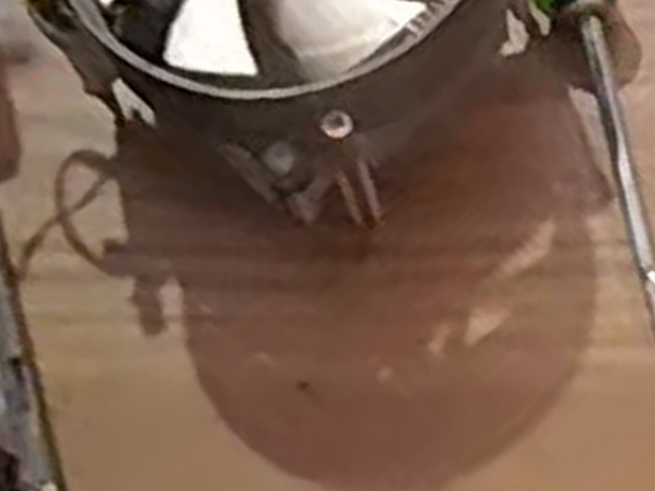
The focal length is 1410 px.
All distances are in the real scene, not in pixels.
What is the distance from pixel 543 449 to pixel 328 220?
0.073 meters

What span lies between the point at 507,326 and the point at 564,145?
0.157ft

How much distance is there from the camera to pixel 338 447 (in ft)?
1.064

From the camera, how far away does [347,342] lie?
1.087ft

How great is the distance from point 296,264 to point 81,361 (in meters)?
0.054

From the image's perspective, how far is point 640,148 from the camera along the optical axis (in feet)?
1.100

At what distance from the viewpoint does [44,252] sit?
13.98 inches

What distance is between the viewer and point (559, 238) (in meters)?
0.331

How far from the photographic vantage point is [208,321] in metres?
0.339

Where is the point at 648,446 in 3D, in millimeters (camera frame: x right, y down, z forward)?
(71, 45, 309)

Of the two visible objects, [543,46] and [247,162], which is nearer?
[247,162]

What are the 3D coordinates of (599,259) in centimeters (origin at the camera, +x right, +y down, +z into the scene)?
(6.4, 0.4, 32.8)

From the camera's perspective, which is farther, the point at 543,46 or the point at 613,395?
the point at 543,46

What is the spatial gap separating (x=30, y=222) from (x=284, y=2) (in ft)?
0.316

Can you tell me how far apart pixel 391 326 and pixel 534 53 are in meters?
0.079

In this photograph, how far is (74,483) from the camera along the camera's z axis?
32.7 cm

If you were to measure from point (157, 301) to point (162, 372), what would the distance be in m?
0.017

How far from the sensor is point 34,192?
0.359 metres

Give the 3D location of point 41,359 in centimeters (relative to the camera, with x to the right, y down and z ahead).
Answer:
(-6.5, 2.6, 34.3)

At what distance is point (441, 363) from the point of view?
32.6 centimetres
